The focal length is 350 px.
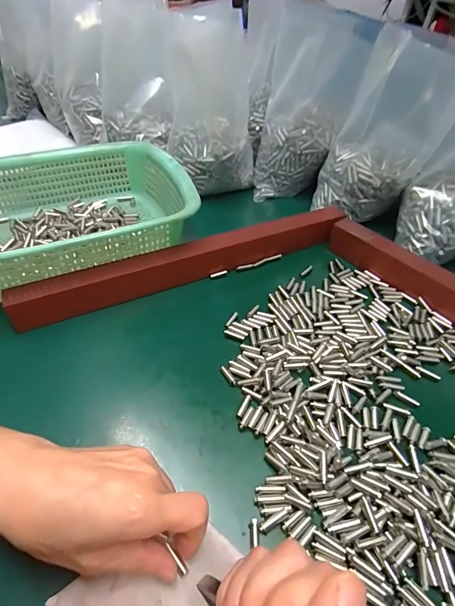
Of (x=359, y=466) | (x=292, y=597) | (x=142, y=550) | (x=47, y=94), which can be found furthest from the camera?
(x=47, y=94)

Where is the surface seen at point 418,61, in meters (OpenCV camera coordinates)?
(0.200, -0.253, 0.376)

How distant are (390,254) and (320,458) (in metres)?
0.25

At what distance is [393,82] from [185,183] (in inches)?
9.98

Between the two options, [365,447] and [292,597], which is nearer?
[292,597]

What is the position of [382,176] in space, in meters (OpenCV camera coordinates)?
(0.187, -0.153, 0.430)

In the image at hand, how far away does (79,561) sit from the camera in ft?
0.58

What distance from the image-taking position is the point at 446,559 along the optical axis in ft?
0.71

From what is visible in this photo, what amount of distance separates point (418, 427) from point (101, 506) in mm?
240

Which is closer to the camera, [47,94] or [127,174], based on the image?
[127,174]

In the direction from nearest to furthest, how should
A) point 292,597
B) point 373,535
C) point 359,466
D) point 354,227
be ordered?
point 292,597 → point 373,535 → point 359,466 → point 354,227

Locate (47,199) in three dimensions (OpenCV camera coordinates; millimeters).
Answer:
(-252, -144, 487)

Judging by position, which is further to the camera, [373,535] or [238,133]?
[238,133]

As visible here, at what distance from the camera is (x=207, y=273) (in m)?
0.41

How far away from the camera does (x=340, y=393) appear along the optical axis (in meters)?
0.30

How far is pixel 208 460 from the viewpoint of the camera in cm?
26.1

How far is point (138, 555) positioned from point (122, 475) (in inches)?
1.83

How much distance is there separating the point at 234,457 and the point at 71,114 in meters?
0.64

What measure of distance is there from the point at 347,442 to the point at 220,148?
40.4 cm

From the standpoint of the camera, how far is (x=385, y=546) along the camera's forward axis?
21.5 centimetres

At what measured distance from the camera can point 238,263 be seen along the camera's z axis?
420 millimetres

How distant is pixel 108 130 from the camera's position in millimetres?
533

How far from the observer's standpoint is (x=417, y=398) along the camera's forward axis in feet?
0.98
